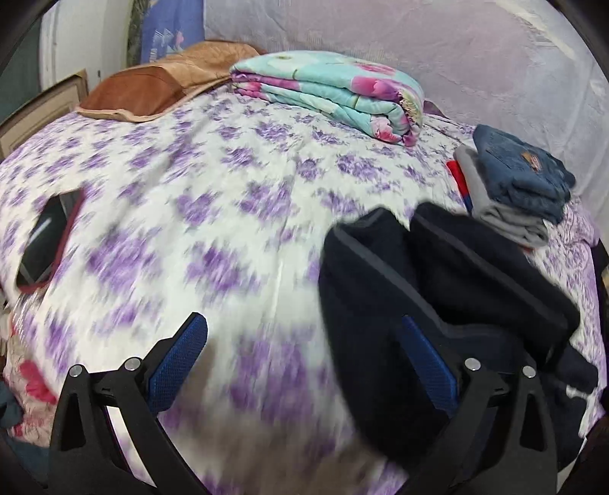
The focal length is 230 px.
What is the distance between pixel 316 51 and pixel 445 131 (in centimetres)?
48.5

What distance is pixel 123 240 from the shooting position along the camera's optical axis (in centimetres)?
16.0

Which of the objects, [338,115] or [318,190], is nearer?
[318,190]

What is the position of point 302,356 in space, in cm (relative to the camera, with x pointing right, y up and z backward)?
(0.0, -6.8, -14.0)

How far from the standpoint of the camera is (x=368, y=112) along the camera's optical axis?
1.278 ft

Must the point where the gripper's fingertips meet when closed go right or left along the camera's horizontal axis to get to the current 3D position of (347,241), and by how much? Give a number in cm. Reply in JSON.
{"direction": "right", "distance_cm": 3.3}

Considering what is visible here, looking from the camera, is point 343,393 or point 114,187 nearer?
point 343,393

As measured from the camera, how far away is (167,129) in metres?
0.29

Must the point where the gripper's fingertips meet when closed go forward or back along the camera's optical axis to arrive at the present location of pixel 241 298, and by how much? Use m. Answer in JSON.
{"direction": "forward", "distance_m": 0.029}

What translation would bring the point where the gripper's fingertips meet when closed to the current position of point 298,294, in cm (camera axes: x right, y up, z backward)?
(-0.2, 0.3, -4.1)

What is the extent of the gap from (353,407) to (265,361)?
6.4 centimetres

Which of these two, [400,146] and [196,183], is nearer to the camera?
[196,183]

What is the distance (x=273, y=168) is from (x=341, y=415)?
0.852 ft

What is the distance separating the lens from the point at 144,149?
9.68 inches

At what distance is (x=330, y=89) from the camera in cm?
38.9

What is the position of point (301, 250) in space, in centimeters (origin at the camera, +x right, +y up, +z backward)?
(-0.1, 0.0, -20.0)

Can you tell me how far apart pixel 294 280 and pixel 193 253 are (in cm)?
8.5

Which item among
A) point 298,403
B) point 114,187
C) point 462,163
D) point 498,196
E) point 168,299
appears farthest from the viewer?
point 462,163

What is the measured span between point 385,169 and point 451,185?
0.17 metres

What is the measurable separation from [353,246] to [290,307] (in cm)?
6.3

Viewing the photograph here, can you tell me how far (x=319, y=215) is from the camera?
0.769 feet

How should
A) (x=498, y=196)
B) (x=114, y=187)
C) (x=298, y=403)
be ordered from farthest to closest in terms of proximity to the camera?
(x=498, y=196) > (x=114, y=187) > (x=298, y=403)

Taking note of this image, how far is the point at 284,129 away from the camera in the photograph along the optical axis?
0.34 metres

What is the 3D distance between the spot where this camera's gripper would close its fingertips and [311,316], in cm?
3.3

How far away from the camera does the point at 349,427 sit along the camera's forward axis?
0.376 feet

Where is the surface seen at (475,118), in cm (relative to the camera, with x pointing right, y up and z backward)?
(60.0, 45.6, -54.8)

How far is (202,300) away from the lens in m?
0.15
